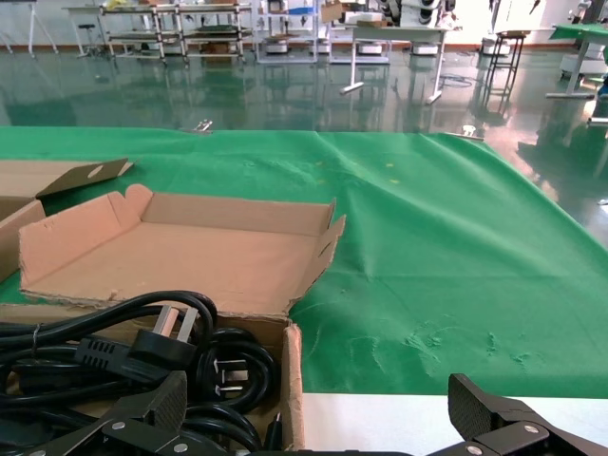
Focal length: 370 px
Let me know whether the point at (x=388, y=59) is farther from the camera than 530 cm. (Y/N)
N

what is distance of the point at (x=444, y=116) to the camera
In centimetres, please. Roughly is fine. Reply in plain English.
The point at (x=444, y=116) appears at a camera distance of 287 cm.

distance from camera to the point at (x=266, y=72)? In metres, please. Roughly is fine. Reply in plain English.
The point at (x=266, y=72) sits 3.98 m from the camera.

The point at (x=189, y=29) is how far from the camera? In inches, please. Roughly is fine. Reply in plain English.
The camera is separated from the point at (x=189, y=29) by 172 in.

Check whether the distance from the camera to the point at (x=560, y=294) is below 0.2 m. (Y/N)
N

